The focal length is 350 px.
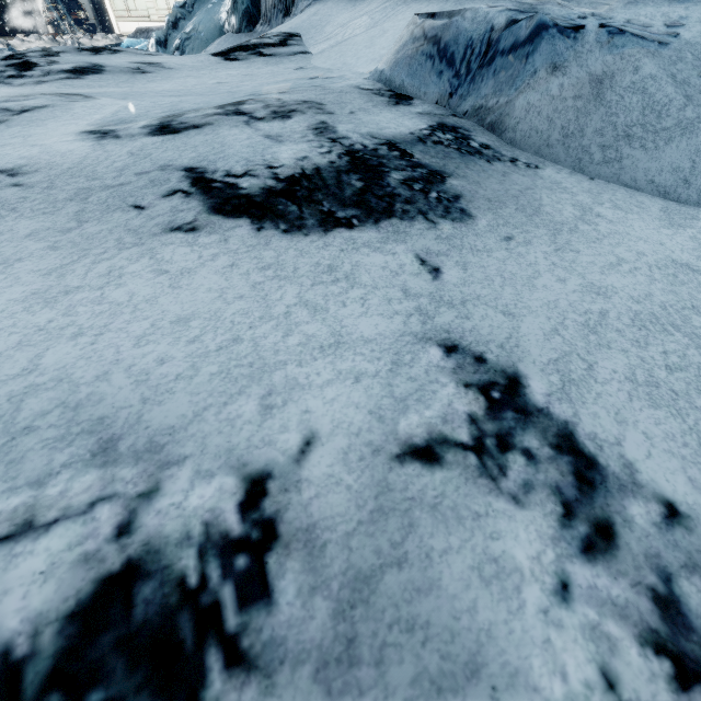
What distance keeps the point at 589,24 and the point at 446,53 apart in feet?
3.25

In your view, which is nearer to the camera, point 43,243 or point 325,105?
point 43,243

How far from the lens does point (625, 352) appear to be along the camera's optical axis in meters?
0.99

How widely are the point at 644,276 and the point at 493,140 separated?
1.59m

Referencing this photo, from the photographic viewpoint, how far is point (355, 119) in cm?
225

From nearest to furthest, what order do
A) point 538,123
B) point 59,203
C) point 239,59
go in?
point 59,203 < point 538,123 < point 239,59

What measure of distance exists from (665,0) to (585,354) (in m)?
3.36

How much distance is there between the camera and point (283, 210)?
1.34 metres

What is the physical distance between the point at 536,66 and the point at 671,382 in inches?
98.1

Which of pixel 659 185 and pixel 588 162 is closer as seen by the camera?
pixel 659 185

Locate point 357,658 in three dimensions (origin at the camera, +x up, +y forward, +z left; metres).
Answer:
(-0.43, 0.49, -0.01)

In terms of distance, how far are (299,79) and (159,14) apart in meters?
44.7

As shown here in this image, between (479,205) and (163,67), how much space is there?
5958 millimetres

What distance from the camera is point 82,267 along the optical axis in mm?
1091

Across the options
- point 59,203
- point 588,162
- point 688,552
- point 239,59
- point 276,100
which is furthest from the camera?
point 239,59

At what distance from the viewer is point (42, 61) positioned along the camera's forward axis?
4.68m

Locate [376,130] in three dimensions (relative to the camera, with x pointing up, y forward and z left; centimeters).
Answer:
(132, 211, -15)

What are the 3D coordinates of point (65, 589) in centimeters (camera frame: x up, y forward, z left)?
(-34, 50, 41)

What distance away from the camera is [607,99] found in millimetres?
2213

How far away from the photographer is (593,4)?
2.69 meters

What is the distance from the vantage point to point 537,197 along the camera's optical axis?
1.79m

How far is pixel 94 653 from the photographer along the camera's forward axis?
1.52 ft

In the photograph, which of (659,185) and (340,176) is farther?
(659,185)
